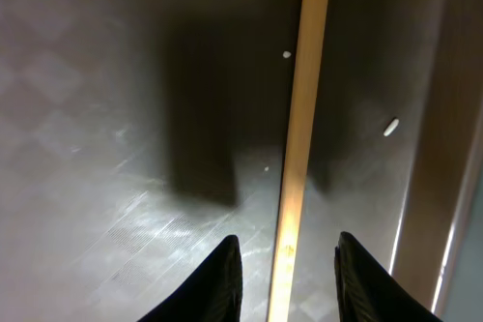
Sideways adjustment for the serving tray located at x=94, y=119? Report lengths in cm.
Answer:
5.8 to the left
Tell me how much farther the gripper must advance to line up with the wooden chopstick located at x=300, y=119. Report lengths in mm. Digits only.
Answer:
27
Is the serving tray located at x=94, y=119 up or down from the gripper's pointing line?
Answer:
up
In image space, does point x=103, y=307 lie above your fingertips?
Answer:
no
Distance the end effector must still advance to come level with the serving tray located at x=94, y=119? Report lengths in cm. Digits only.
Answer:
1.9
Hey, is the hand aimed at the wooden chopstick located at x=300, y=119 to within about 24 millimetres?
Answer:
no
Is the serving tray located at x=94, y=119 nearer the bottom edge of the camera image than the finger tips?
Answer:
no
